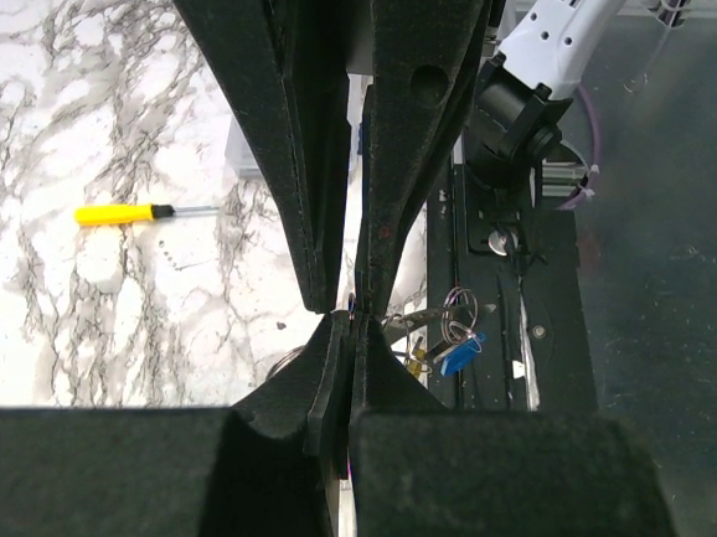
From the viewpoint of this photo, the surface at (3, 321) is 47.4 cm away.
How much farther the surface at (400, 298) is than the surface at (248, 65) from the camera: 37.9 cm.
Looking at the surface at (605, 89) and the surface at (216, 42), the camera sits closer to the surface at (216, 42).
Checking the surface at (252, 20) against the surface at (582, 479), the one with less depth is the surface at (582, 479).
